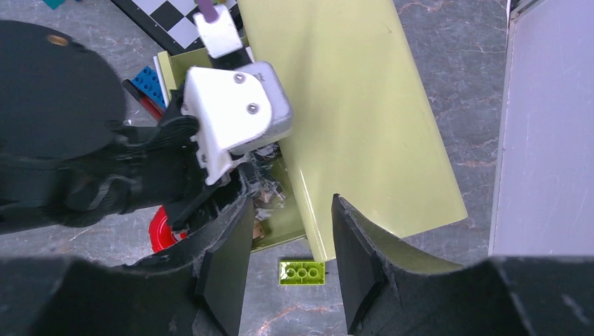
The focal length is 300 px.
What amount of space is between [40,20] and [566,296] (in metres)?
0.63

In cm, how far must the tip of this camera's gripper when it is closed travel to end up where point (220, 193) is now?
9.5

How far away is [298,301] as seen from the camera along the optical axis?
43.8cm

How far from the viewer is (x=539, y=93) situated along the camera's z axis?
0.51m

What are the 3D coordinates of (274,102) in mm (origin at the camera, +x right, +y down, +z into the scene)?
(-11, -37, 166)

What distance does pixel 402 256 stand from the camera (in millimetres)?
76

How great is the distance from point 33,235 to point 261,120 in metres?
0.44

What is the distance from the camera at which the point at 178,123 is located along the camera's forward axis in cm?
18.5

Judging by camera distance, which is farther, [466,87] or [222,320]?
[466,87]

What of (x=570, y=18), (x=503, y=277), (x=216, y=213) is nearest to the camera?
(x=503, y=277)

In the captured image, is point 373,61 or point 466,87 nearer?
point 373,61

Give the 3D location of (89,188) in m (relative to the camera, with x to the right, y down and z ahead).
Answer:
(-0.114, 0.011, 0.166)

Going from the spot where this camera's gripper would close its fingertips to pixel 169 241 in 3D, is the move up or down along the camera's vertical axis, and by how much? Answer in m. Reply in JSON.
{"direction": "down", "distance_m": 0.084}

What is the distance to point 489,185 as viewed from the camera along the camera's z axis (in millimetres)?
497

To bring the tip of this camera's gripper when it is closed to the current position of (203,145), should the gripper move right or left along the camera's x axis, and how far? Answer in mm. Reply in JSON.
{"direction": "left", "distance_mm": 55}

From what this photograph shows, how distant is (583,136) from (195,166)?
518 millimetres

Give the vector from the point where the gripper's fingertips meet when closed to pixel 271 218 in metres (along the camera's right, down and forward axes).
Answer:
(-0.028, 0.044, 0.220)

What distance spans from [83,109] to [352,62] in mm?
234

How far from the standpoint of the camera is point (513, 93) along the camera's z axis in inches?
20.84

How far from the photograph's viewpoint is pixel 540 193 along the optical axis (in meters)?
0.47

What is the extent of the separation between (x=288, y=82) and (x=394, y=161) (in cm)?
12.4

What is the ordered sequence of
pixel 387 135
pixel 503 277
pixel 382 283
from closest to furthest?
1. pixel 503 277
2. pixel 382 283
3. pixel 387 135

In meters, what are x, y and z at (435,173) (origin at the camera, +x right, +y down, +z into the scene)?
(0.128, 0.004, 0.276)

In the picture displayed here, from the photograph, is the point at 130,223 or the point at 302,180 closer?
the point at 302,180

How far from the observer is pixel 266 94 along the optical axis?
167mm

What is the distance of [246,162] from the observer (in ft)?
0.69

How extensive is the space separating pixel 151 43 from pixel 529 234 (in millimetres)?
660
